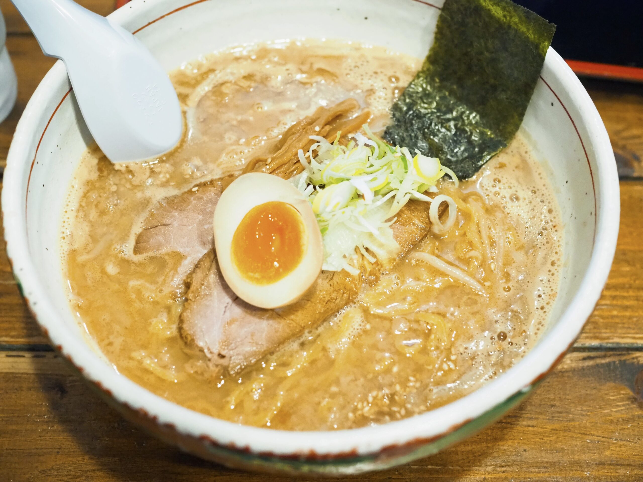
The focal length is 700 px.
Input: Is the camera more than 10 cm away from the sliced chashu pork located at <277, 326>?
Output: yes
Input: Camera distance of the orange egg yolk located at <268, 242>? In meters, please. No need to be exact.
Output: 0.26 m
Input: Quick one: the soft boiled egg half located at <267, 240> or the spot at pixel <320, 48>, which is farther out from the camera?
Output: the spot at pixel <320, 48>
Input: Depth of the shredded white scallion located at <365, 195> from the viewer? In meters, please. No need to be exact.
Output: 0.28 m
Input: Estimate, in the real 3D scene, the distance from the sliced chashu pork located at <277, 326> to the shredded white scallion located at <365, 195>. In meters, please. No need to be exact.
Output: 0.06 m
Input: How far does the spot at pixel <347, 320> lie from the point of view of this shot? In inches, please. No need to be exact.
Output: 11 in
